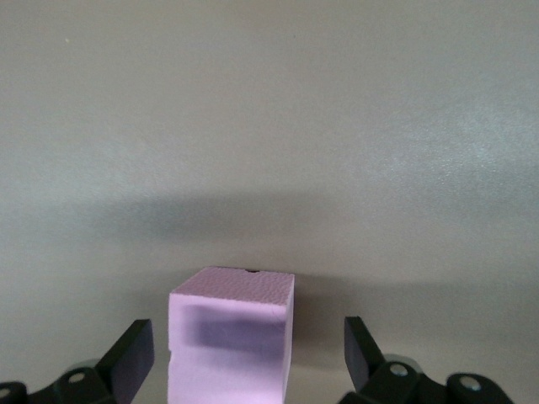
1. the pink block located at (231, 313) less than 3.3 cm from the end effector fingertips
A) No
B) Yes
B
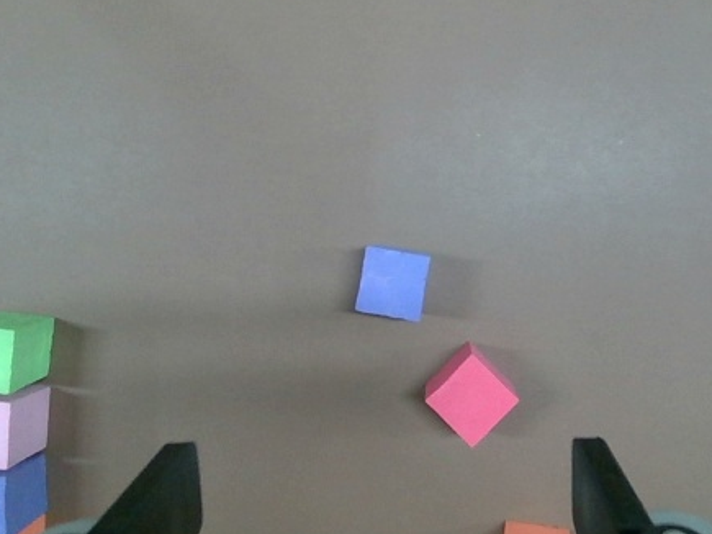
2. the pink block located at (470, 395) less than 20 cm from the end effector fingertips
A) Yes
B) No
B
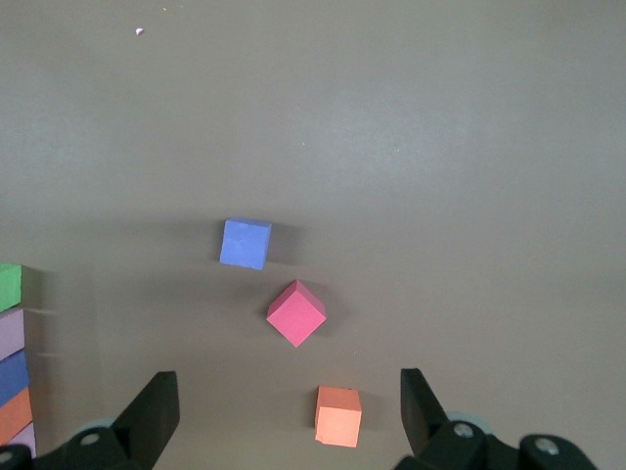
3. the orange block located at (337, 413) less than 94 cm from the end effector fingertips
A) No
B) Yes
B
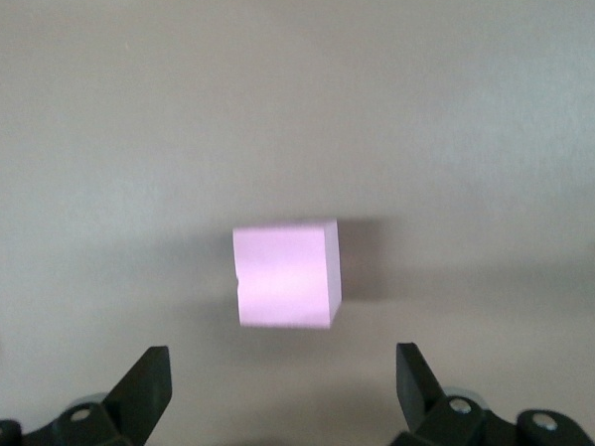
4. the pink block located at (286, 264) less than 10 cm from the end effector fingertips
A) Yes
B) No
A
